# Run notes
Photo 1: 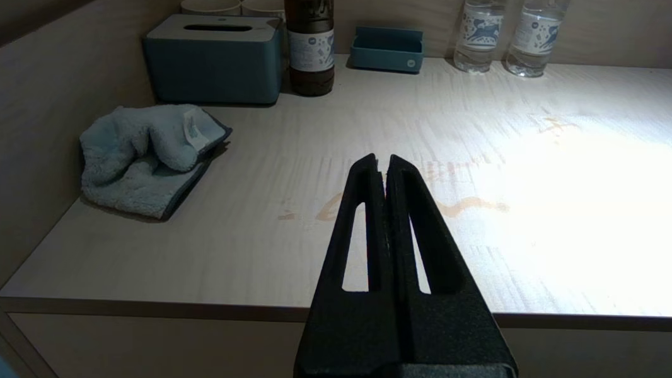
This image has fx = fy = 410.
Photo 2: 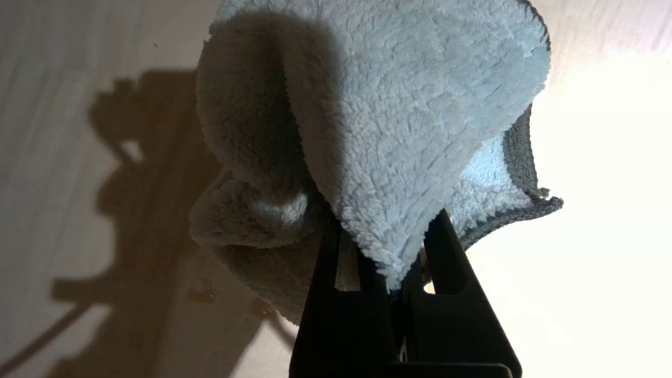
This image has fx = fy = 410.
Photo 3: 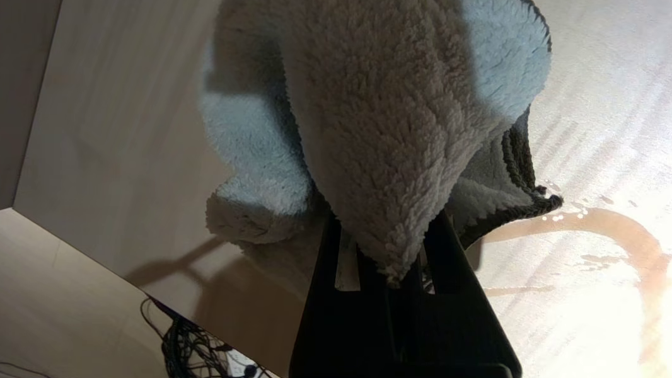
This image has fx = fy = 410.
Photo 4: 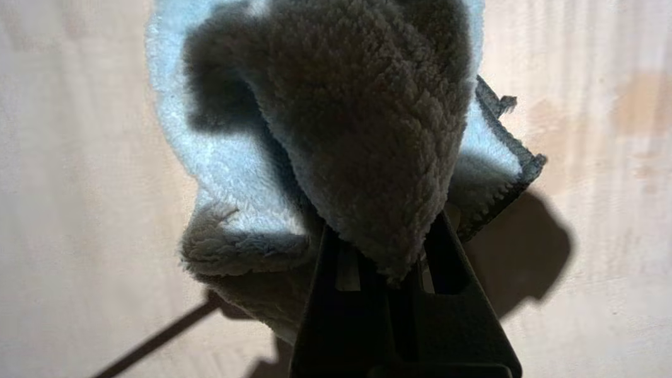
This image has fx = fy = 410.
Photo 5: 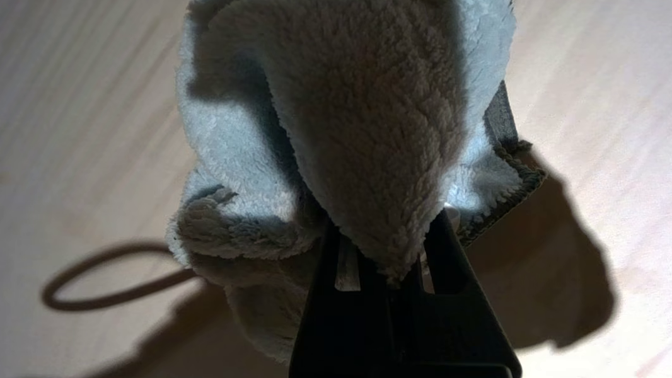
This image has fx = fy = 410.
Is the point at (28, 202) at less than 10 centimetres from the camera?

No.

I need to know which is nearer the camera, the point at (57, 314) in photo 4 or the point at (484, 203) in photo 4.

The point at (484, 203) in photo 4.

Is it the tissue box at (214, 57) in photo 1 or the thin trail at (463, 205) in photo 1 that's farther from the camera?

The tissue box.

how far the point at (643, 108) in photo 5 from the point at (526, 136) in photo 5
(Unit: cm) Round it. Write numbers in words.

Four centimetres.

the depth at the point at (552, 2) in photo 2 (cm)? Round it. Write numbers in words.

Twenty-four centimetres.

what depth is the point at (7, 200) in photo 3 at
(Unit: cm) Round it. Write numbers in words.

Twenty-six centimetres.

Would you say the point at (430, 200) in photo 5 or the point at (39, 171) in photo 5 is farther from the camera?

The point at (39, 171) in photo 5.

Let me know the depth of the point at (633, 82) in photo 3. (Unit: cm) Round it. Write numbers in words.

Sixteen centimetres.

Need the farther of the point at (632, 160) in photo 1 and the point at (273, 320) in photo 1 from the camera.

The point at (632, 160) in photo 1.

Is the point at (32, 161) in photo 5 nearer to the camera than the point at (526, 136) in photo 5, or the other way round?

The point at (526, 136) in photo 5.

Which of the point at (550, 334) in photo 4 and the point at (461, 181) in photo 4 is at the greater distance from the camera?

The point at (550, 334) in photo 4.

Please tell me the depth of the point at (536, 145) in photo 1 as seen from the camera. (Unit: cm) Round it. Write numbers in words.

Forty-nine centimetres.

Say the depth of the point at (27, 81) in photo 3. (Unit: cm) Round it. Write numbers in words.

Twenty-three centimetres.

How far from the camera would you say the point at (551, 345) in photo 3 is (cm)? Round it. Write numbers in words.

Twenty centimetres.

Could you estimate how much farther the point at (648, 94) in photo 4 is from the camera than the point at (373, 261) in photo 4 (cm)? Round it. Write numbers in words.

Six centimetres.

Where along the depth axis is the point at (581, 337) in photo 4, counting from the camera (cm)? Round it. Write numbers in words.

Eighteen centimetres.

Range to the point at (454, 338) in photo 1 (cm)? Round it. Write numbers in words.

Seven centimetres.

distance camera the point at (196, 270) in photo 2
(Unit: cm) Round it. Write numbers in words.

Twenty-three centimetres.

